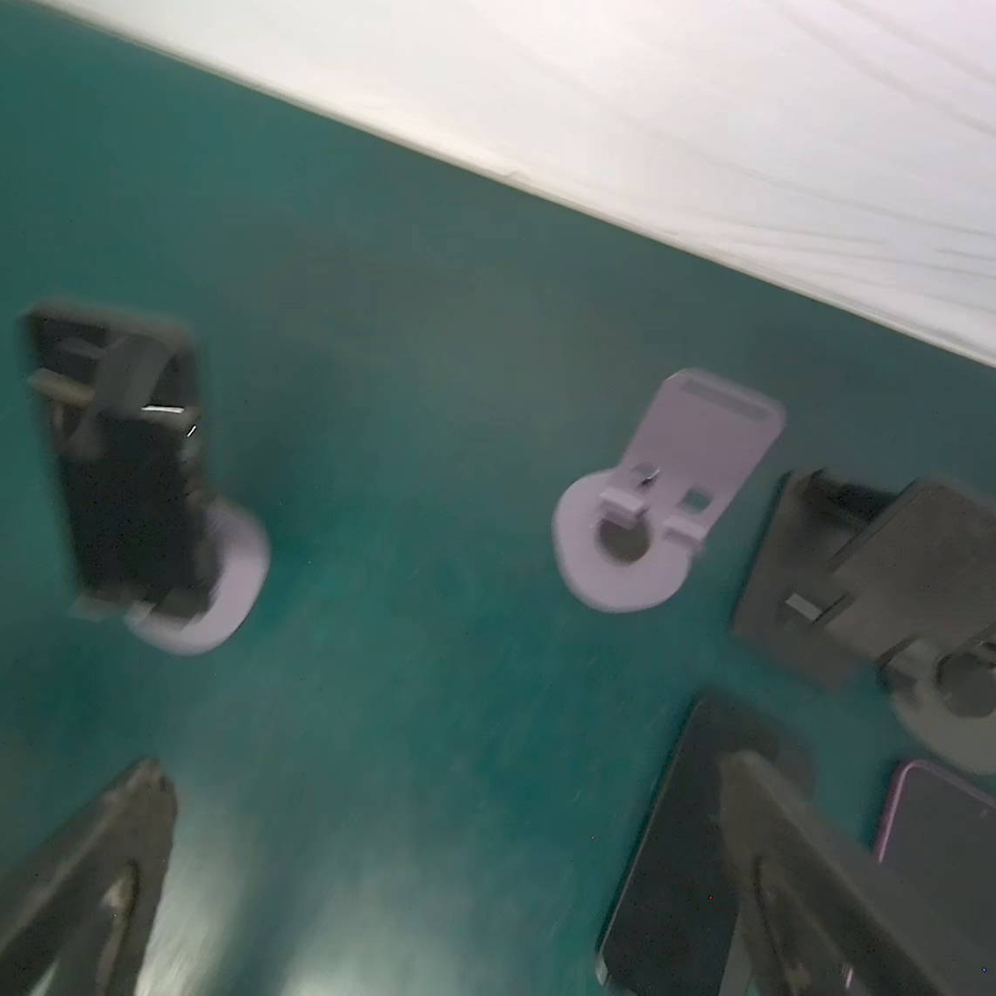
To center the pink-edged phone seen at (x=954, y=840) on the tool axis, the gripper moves 29.5 cm right and 23.3 cm down.
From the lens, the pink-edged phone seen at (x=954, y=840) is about 32.8 cm away.
